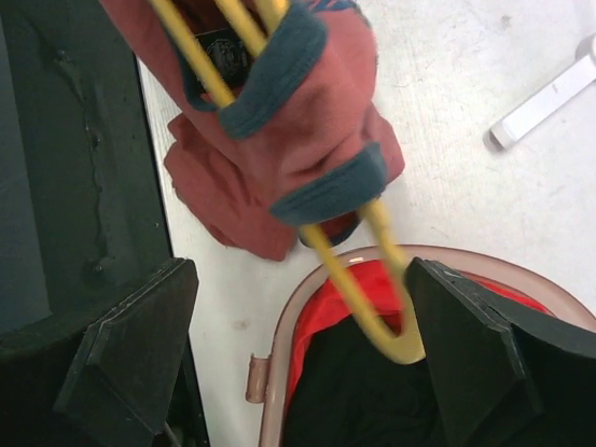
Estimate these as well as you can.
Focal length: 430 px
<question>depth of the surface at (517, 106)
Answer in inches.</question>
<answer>~19.6 inches</answer>
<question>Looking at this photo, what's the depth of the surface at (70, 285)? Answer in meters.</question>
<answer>~0.450 meters</answer>
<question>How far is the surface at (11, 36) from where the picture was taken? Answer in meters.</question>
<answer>~0.458 meters</answer>
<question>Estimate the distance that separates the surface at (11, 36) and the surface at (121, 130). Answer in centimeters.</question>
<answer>~16.0 centimeters</answer>
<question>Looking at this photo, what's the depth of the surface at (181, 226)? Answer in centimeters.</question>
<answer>~46.2 centimeters</answer>
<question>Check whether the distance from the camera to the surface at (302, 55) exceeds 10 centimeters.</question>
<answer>yes</answer>
